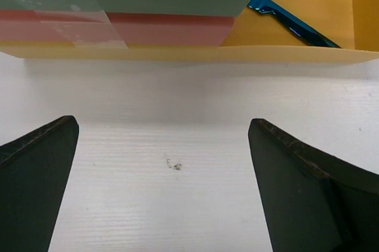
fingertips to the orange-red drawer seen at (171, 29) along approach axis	0.080 m.
